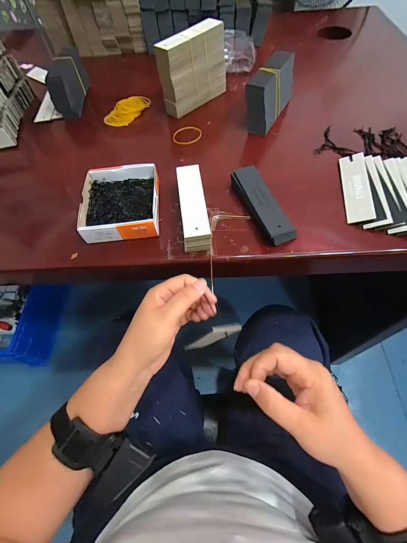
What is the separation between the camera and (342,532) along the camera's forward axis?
0.778 ft

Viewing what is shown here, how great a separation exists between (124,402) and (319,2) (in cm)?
134.7

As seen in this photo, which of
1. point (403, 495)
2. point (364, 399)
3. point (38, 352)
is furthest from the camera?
point (38, 352)

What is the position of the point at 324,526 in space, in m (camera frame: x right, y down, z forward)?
(0.110, 0.231, 0.245)

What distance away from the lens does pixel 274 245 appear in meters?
0.342

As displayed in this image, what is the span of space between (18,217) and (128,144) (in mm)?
341

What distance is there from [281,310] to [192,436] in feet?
0.906

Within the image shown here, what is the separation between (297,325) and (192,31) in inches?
21.14

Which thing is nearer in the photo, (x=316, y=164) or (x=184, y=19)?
(x=316, y=164)

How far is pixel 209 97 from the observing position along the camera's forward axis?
0.512m

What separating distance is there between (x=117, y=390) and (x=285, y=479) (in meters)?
0.252

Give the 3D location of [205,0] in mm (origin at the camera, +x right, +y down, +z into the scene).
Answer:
(3, -559, 558)

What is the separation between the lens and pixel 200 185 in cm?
36.3

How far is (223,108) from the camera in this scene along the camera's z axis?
1.663ft

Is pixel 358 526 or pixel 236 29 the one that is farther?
pixel 236 29

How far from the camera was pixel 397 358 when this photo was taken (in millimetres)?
942

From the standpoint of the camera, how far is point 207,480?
31.5 centimetres

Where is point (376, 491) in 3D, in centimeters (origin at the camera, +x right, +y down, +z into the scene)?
(14.1, 17.9, 22.0)

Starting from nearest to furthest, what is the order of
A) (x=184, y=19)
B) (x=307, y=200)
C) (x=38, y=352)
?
(x=307, y=200), (x=184, y=19), (x=38, y=352)

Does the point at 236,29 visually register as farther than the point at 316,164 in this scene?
Yes

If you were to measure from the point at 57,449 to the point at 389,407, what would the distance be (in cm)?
102.4

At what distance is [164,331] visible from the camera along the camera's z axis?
26.6cm

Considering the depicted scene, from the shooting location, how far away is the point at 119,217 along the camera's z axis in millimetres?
363
